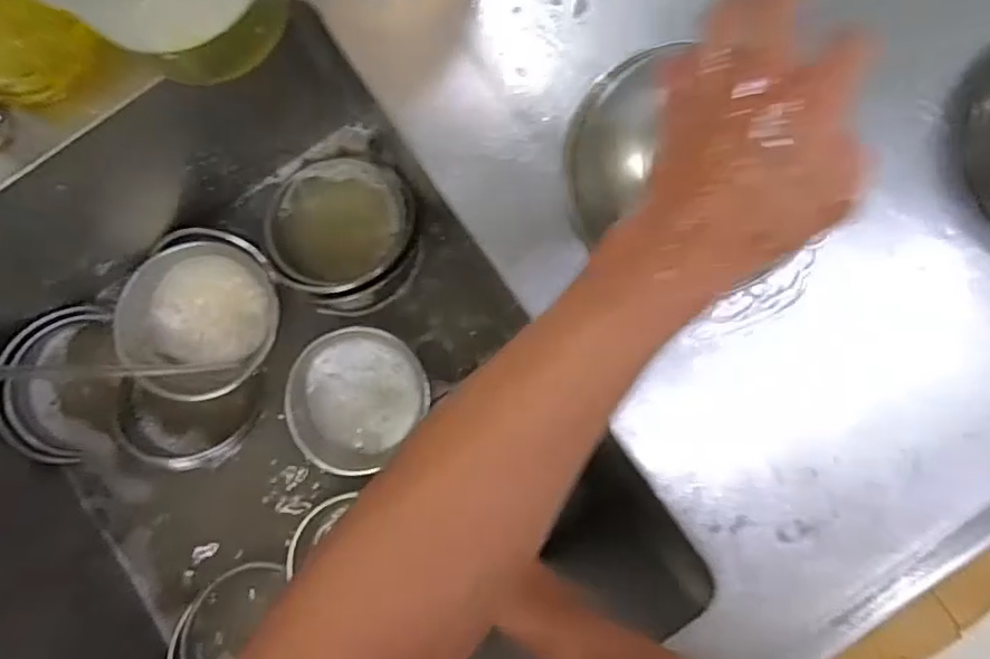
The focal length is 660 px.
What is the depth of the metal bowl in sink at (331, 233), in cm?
72.6
